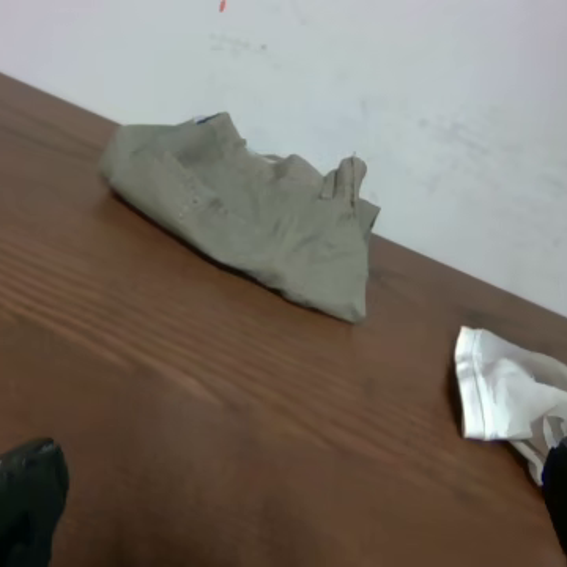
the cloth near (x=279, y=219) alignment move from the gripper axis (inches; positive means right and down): (-1.1, 3.1)
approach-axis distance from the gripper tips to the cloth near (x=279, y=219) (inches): 14.6
